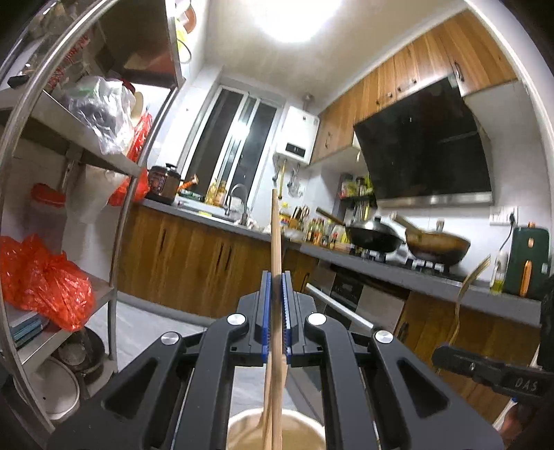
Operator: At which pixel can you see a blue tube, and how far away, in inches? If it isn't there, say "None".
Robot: None
